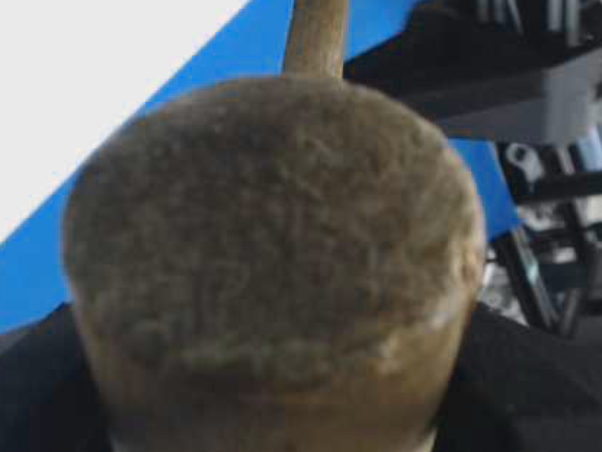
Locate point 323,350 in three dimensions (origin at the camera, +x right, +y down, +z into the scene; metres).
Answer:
(0.002, 0.010, 0.075)

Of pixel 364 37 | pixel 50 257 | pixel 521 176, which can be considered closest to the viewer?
pixel 50 257

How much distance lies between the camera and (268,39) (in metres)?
0.53

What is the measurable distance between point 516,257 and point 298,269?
68.5cm

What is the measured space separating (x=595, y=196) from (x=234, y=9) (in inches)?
14.38

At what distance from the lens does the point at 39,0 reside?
1.243 ft

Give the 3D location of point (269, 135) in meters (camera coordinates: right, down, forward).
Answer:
(-0.003, -0.009, 0.091)

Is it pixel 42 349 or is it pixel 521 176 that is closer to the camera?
pixel 42 349

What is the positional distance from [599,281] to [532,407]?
2.464 feet

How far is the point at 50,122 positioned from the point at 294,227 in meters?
0.31

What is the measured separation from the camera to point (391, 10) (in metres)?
0.67

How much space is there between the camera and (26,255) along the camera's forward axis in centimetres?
35.5

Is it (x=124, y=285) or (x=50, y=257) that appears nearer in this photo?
(x=124, y=285)

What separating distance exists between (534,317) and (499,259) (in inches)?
2.61

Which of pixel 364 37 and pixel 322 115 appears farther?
pixel 364 37

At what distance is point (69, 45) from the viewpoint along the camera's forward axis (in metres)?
0.39

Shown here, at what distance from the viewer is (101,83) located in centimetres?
40.4

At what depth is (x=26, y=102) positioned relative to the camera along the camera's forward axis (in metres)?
0.36

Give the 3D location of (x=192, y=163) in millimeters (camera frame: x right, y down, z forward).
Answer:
(-10, -6, 88)

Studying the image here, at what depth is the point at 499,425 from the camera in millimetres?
98

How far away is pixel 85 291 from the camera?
7.9cm

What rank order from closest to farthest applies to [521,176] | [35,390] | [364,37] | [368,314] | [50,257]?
[368,314]
[35,390]
[50,257]
[364,37]
[521,176]

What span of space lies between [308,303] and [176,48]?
1.288 feet
